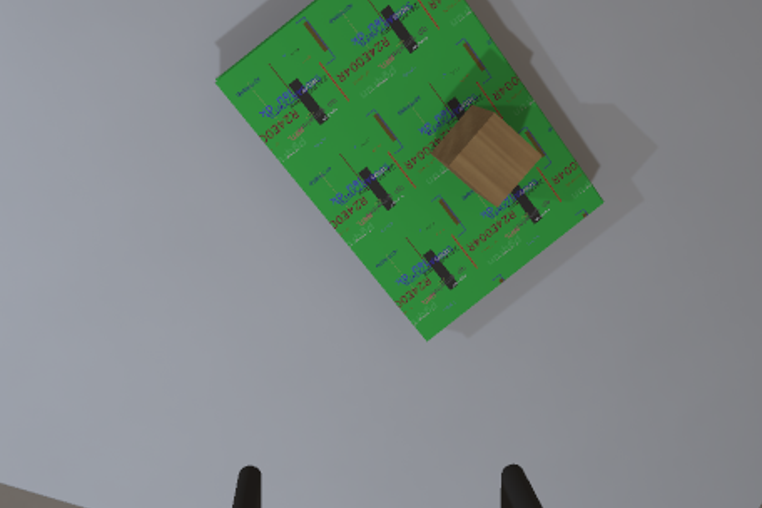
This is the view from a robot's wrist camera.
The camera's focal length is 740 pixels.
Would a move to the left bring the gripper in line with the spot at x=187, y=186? Yes
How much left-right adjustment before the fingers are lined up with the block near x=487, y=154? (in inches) Right 3.1 in
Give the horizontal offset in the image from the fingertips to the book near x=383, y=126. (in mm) Right 27 mm
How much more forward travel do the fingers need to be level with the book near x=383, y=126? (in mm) 308 mm
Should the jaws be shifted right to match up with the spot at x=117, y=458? No
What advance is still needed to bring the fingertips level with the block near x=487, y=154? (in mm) 278 mm
